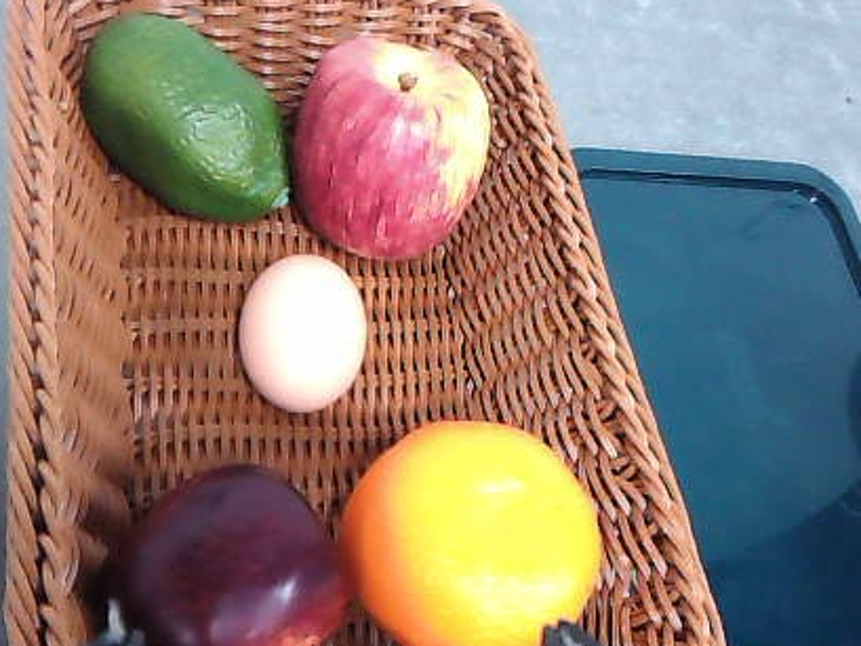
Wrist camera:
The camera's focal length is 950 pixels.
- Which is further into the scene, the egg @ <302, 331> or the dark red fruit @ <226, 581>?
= egg
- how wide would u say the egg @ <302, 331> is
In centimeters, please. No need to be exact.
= 4
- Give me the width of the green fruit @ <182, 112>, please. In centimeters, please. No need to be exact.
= 6
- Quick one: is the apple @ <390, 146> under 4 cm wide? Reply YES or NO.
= NO
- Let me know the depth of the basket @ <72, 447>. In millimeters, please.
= 268
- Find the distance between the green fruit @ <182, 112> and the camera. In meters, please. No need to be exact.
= 0.32
